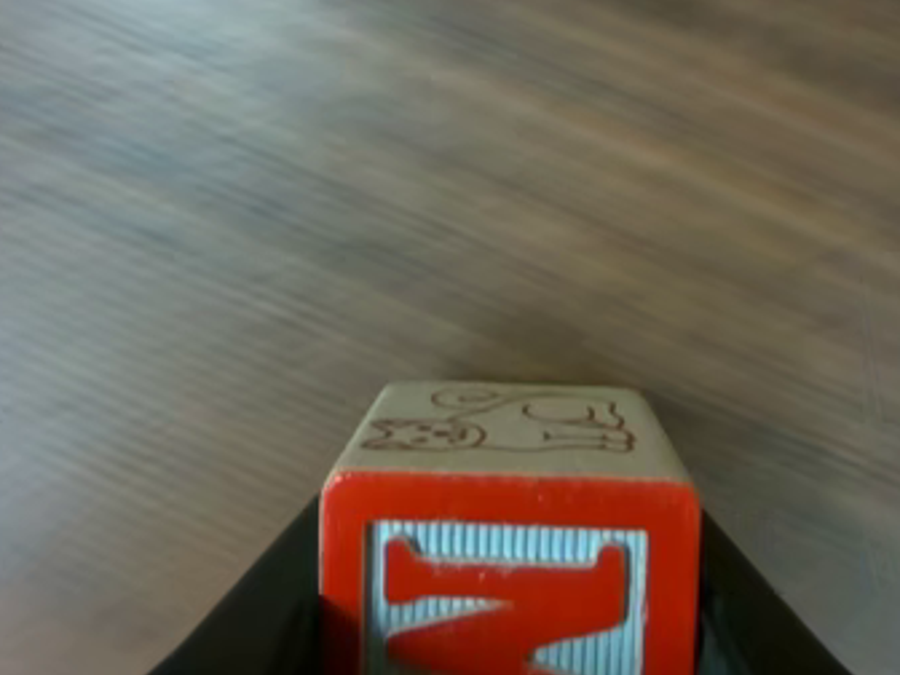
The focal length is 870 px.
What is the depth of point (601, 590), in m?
0.072
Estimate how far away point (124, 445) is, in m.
0.110
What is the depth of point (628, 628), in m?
0.072
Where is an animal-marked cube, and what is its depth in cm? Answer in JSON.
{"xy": [507, 499], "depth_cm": 7.2}
